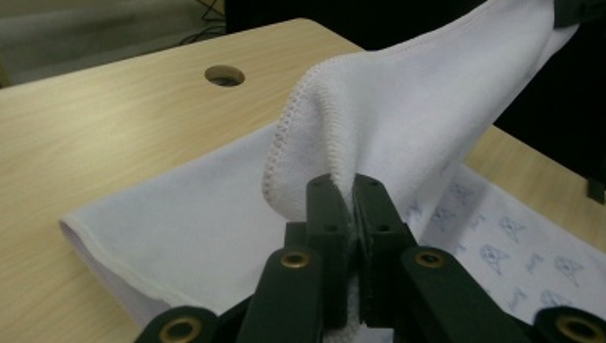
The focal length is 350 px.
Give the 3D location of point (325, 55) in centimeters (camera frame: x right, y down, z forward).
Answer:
(3.5, -17.5, 53.8)

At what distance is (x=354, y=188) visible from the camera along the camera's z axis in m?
0.106

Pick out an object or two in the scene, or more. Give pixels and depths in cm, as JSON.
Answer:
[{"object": "stitched hem", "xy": [290, 125], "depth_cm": 14.9}]

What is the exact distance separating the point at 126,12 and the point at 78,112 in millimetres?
1686

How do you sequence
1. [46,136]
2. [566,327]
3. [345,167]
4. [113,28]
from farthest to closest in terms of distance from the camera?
[113,28] > [46,136] > [345,167] > [566,327]

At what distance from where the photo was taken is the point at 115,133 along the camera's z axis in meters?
0.338

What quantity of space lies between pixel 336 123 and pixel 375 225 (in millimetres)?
66

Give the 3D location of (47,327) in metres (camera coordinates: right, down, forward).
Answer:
(-0.156, 0.096, 0.213)

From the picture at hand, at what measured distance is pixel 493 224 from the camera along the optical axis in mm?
346

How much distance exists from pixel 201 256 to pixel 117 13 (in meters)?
1.849

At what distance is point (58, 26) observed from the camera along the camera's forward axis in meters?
1.508

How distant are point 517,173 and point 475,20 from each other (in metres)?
0.282

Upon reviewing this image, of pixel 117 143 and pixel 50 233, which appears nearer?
pixel 50 233

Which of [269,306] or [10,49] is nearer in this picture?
[269,306]

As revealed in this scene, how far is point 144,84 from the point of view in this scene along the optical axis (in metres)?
0.398

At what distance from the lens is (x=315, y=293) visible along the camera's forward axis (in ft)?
0.203

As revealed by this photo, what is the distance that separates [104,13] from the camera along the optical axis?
1.681 metres

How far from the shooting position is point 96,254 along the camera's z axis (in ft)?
0.773
